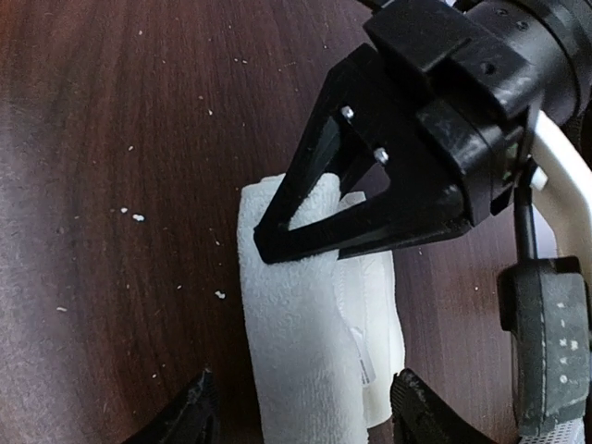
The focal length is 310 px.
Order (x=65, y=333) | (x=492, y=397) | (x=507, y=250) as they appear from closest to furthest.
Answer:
(x=65, y=333) → (x=492, y=397) → (x=507, y=250)

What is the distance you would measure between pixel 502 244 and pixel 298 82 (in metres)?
0.338

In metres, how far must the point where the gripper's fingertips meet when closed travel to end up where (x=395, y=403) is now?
0.030

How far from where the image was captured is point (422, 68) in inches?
2.50

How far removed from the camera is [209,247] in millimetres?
139

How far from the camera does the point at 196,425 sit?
70 millimetres

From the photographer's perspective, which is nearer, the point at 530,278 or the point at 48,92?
the point at 530,278

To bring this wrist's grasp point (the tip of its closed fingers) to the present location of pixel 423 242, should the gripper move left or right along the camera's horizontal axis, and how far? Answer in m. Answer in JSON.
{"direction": "right", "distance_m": 0.047}

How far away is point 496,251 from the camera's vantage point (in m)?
0.338

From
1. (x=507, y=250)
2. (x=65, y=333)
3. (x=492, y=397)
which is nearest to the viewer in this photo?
(x=65, y=333)

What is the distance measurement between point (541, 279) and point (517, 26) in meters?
0.076

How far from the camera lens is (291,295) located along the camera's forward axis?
118mm

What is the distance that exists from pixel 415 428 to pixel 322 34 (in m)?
0.253

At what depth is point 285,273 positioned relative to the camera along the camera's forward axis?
121 millimetres

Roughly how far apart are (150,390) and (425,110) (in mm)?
142

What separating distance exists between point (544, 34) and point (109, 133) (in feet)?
0.562

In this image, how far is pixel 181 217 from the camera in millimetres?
134

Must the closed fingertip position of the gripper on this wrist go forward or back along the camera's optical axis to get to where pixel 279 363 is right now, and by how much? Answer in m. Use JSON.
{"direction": "forward", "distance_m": 0.022}

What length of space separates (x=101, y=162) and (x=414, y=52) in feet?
0.413

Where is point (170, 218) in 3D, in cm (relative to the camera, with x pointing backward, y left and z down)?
(-13.1, 5.7, -0.1)

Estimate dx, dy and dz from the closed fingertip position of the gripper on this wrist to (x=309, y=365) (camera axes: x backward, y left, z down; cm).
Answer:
(-1.7, -0.2, 0.0)

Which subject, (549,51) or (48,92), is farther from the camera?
(48,92)

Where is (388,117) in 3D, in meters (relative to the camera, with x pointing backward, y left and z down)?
(-0.090, -0.027, -0.031)

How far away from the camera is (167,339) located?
0.392 feet

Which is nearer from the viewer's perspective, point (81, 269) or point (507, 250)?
point (81, 269)

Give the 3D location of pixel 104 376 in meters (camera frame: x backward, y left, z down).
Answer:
(-0.100, 0.080, 0.064)

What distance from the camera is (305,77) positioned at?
197mm
